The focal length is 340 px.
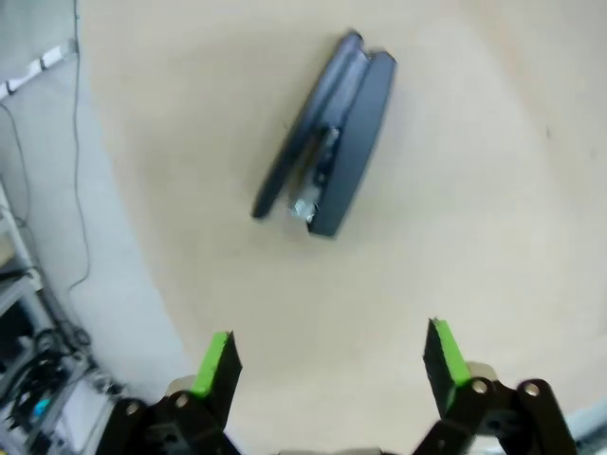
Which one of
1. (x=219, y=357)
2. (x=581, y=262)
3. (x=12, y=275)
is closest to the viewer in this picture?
(x=219, y=357)

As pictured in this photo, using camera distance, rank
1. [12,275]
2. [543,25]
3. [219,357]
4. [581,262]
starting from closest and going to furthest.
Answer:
1. [219,357]
2. [543,25]
3. [581,262]
4. [12,275]

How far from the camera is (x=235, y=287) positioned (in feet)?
0.85

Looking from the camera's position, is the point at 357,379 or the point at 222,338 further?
the point at 357,379

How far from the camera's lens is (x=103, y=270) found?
1.29m

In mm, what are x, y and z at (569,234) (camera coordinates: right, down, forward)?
(230, 2, 236)

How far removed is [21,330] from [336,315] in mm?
1632

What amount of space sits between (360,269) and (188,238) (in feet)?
0.42

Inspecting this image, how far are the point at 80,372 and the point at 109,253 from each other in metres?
0.69

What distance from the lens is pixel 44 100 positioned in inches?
39.30

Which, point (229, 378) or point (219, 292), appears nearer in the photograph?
point (229, 378)

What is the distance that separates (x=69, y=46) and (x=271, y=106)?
1.24m

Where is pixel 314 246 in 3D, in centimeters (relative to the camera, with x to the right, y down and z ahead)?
(0.8, 1.0, 24.3)

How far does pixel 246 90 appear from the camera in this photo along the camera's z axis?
200 millimetres

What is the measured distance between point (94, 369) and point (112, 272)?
2.097 ft

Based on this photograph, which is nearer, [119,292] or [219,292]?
[219,292]

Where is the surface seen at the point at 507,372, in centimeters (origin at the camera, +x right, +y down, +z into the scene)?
(21.7, 14.8, 30.1)

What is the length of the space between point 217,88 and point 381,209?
0.14 m

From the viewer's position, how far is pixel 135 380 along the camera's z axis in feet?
5.14

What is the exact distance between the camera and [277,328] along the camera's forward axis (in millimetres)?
274

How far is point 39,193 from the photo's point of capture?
1.15 m

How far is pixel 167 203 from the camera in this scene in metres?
0.23

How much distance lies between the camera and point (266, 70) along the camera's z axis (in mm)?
195
